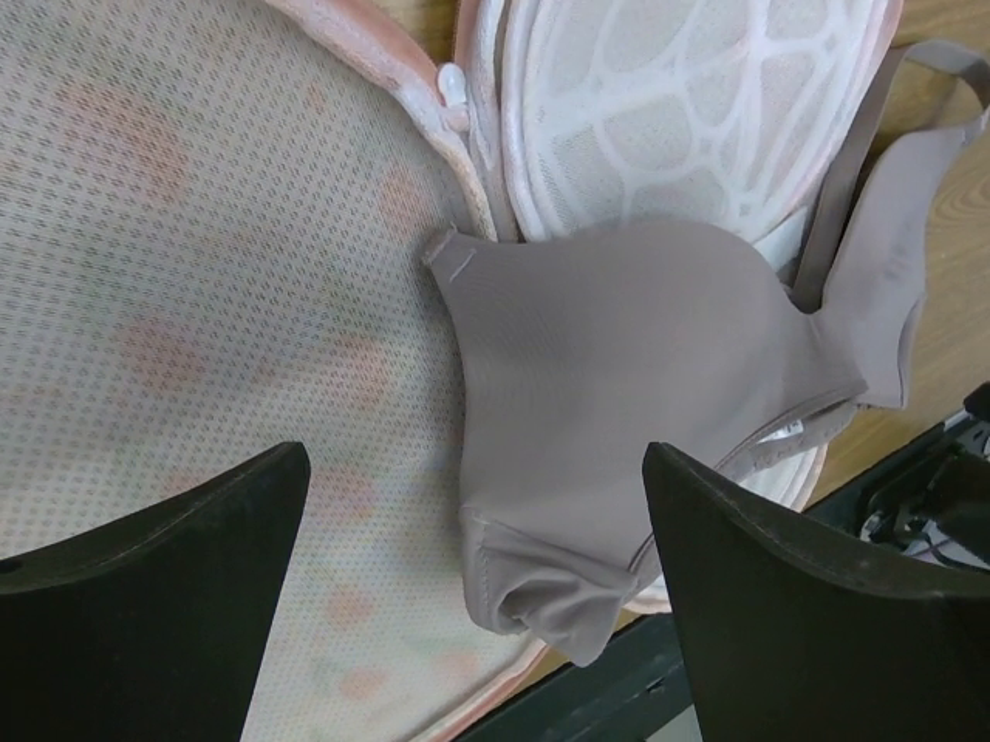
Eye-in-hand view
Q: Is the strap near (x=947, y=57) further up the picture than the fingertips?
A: yes
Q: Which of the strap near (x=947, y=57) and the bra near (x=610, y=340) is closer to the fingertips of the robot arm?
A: bra
